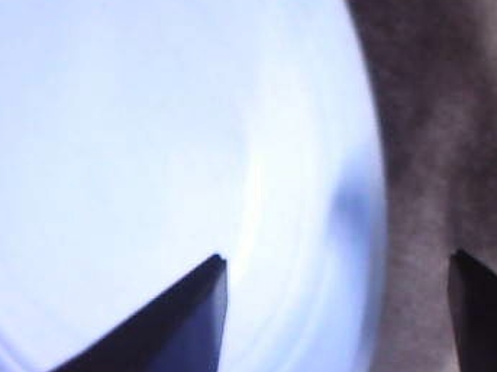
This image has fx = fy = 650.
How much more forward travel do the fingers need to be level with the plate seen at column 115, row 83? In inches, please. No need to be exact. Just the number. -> 2
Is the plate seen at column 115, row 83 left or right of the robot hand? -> left
